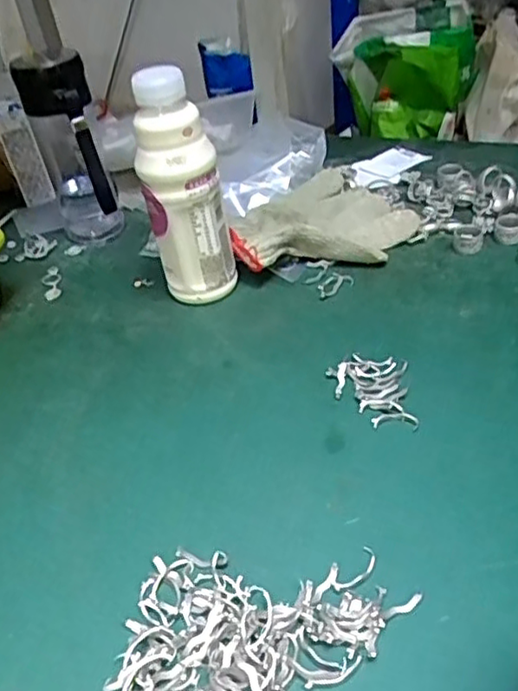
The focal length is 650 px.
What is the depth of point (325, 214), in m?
0.641
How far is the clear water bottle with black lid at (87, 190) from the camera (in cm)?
66.8
